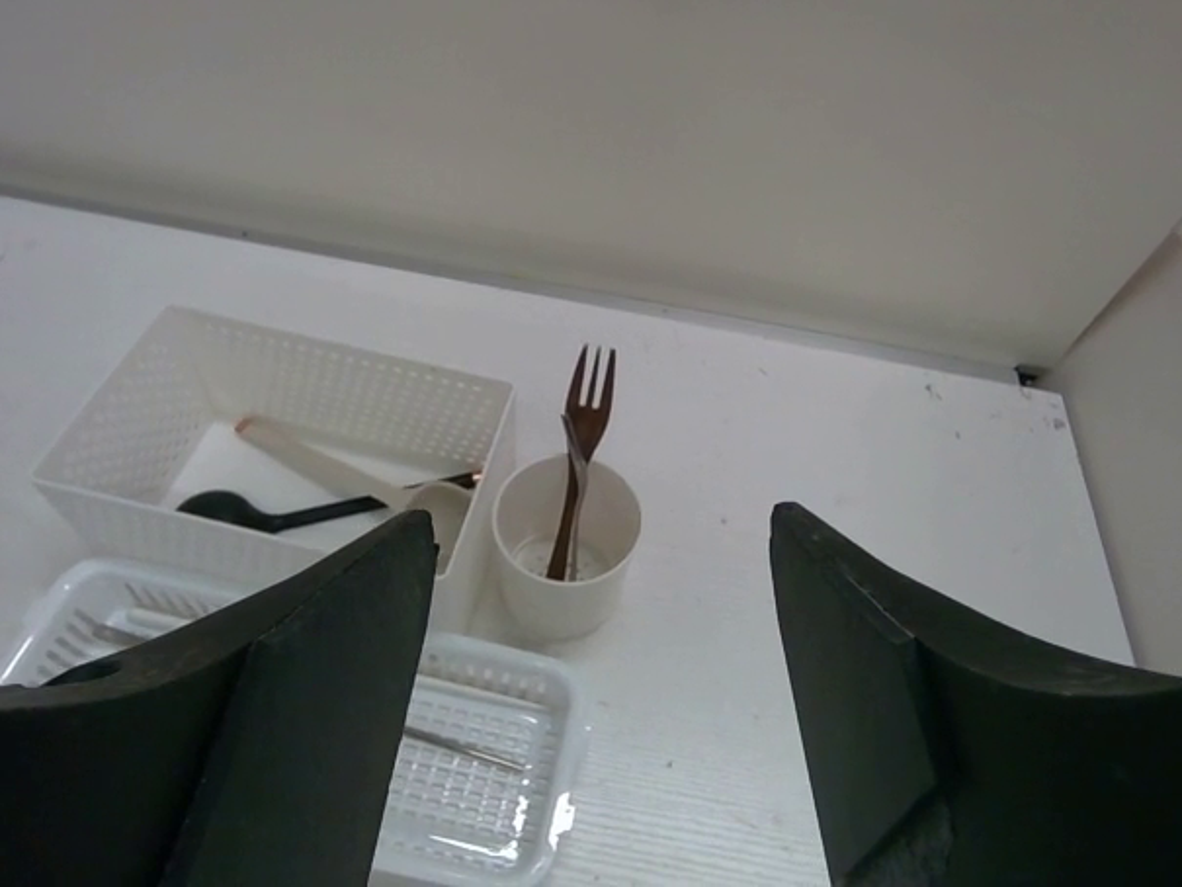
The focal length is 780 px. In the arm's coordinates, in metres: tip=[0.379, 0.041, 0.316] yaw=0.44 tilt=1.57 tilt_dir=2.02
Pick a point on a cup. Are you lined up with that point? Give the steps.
Cup: at (549, 612)
Spot straight below the gripper: (550, 831)
Error right in the picture ~ -0.006 m
Error up in the picture ~ 0.100 m
Picture right, in the arm's axes = (cos(yaw), sin(yaw)) = (cos(0.44), sin(0.44)) = (0.905, 0.426)
Picture up, in the arm's axes = (-sin(yaw), cos(yaw)) = (-0.426, 0.905)
Move = error right * picture right + error up * picture up = -0.006 * (0.905, 0.426) + 0.100 * (-0.426, 0.905) = (-0.048, 0.088) m
Target = tip + move = (0.379, 0.041) + (-0.048, 0.088) = (0.331, 0.129) m
Length of the move = sqrt((-0.048)**2 + 0.088**2) = 0.100 m
Lined up (within 0.02 m)? 0.100 >= 0.02, so no
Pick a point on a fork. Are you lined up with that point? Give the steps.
Fork: at (589, 417)
Spot straight below the gripper: (550, 831)
Error right in the picture ~ 0.006 m
Error up in the picture ~ 0.180 m
Picture right, in the arm's axes = (cos(yaw), sin(yaw)) = (cos(0.44), sin(0.44)) = (0.905, 0.426)
Picture up, in the arm's axes = (-sin(yaw), cos(yaw)) = (-0.426, 0.905)
Move = error right * picture right + error up * picture up = 0.006 * (0.905, 0.426) + 0.180 * (-0.426, 0.905) = (-0.071, 0.165) m
Target = tip + move = (0.379, 0.041) + (-0.071, 0.165) = (0.308, 0.206) m
Length of the move = sqrt((-0.071)**2 + 0.165**2) = 0.180 m
Lined up (within 0.02 m)? 0.180 >= 0.02, so no
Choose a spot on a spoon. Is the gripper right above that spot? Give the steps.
Spoon: at (227, 506)
Spot straight below the gripper: (550, 831)
Error right in the picture ~ -0.189 m
Error up in the picture ~ 0.159 m
Picture right, in the arm's axes = (cos(yaw), sin(yaw)) = (cos(0.44), sin(0.44)) = (0.905, 0.426)
Picture up, in the arm's axes = (-sin(yaw), cos(yaw)) = (-0.426, 0.905)
Move = error right * picture right + error up * picture up = -0.189 * (0.905, 0.426) + 0.159 * (-0.426, 0.905) = (-0.239, 0.063) m
Target = tip + move = (0.379, 0.041) + (-0.239, 0.063) = (0.140, 0.104) m
Length of the move = sqrt((-0.239)**2 + 0.063**2) = 0.247 m
Lined up (within 0.02 m)? 0.247 >= 0.02, so no
